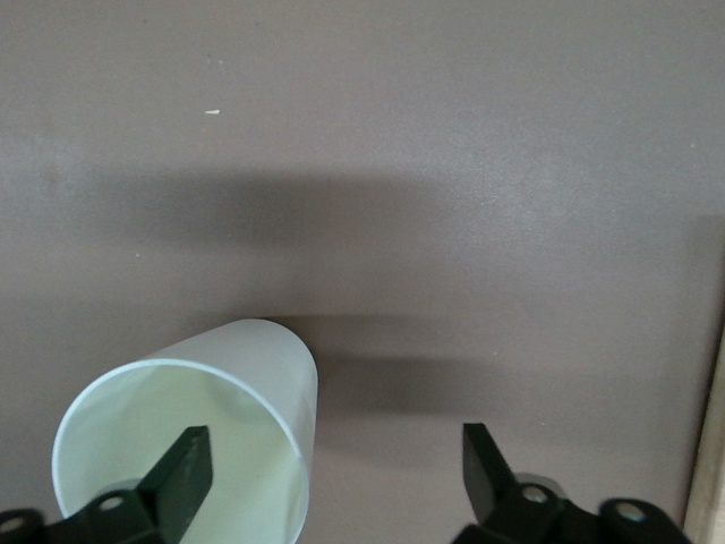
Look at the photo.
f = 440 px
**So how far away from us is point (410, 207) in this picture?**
Around 19.0 cm.

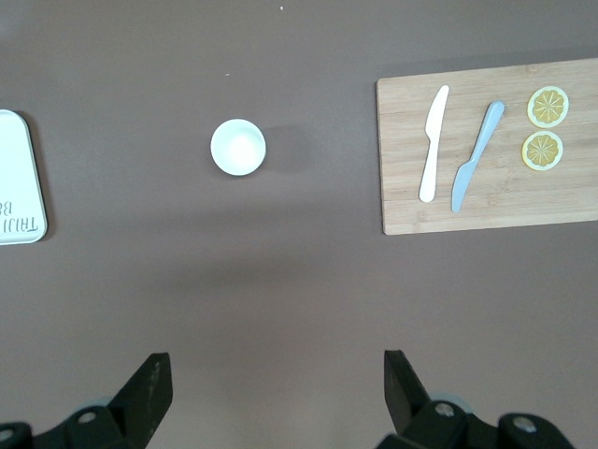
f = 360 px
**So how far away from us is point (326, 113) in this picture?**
Around 56.4 cm.

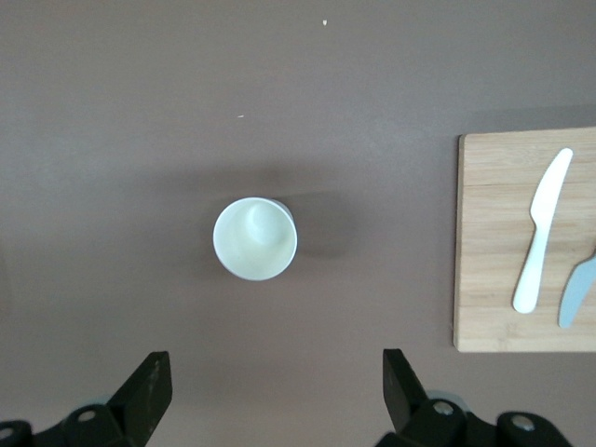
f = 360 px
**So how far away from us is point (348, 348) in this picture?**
Around 42.3 cm.

